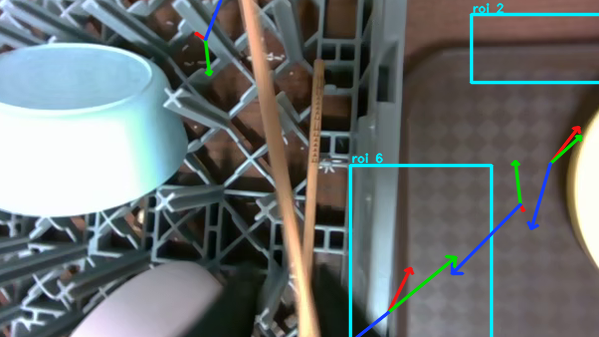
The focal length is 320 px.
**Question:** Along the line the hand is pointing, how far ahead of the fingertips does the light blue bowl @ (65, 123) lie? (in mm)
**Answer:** roughly 66 mm

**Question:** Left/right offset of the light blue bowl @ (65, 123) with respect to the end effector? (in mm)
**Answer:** left by 98 mm

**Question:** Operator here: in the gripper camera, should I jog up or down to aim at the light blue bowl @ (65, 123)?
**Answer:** up

